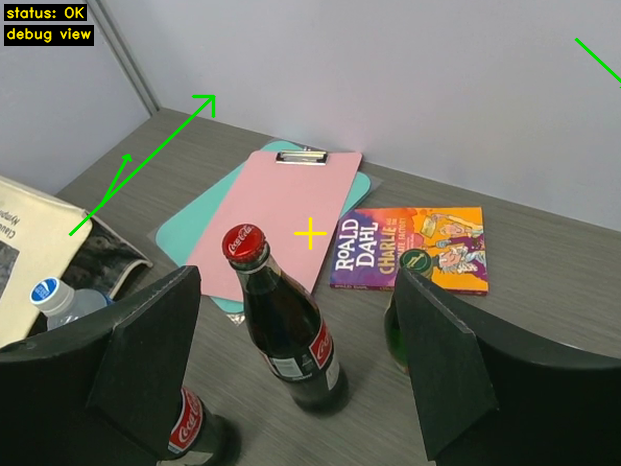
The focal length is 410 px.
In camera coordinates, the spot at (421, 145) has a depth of 598mm.
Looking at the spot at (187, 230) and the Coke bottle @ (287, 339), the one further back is the spot at (187, 230).
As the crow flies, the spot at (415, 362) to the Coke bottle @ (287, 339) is 199mm.
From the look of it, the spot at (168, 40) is 753mm from the camera.
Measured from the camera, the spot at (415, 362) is 124mm away.
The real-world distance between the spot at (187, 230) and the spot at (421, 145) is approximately 393mm.
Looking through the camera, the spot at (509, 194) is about 573mm away.
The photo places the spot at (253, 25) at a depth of 608mm.
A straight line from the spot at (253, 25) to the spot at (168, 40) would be 235mm long.
